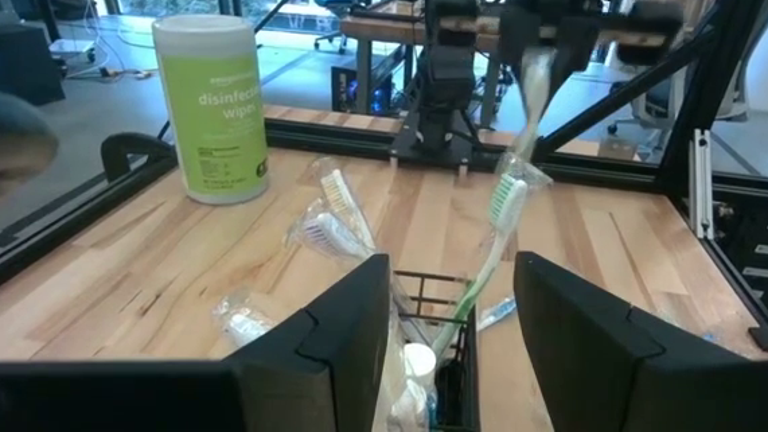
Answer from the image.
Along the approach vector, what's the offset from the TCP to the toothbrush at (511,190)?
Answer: The toothbrush at (511,190): 12 cm.
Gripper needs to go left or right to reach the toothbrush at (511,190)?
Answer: Right for the toothbrush at (511,190).
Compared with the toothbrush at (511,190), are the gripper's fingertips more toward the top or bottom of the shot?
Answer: The gripper's fingertips are closer to the bottom edge than the toothbrush at (511,190).
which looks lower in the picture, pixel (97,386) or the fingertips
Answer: Pixel (97,386) is lower in the picture.
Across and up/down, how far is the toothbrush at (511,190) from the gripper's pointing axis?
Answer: The gripper should go 4 cm right and 2 cm down.
